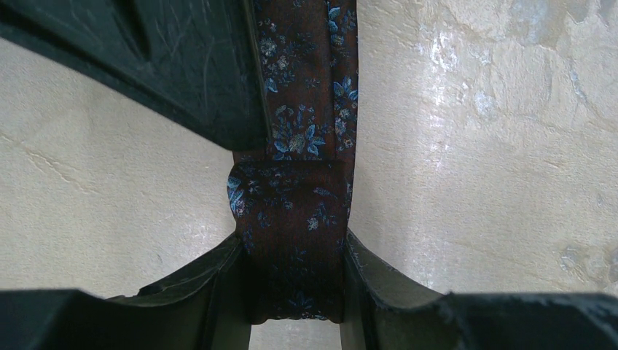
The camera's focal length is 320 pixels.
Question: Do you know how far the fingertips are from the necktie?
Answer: 0.033 m, roughly.

